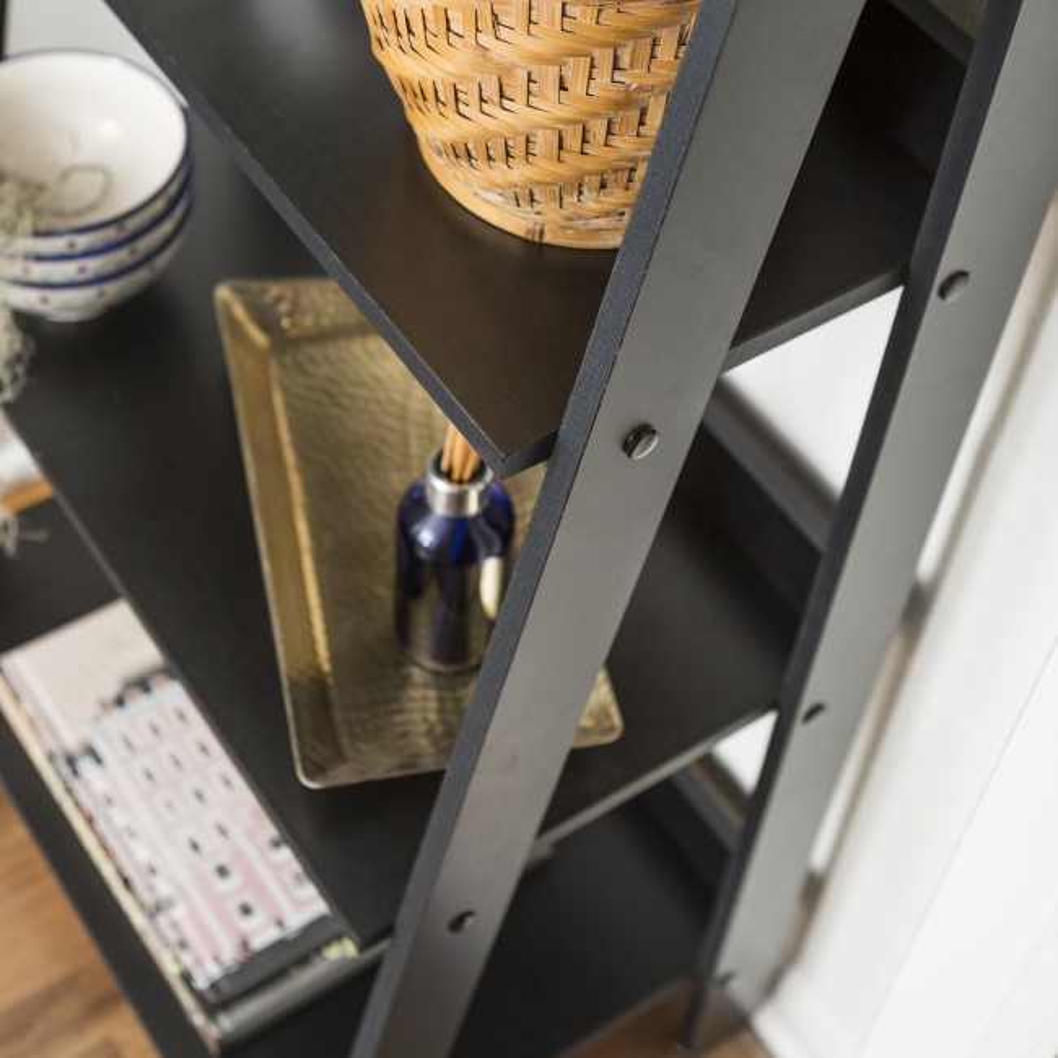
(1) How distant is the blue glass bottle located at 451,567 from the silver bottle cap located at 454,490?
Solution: 0.2 feet
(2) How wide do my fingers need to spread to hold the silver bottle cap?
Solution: 0.1 feet
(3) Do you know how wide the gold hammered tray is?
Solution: 0.6 feet
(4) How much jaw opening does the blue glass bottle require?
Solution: 0.2 feet
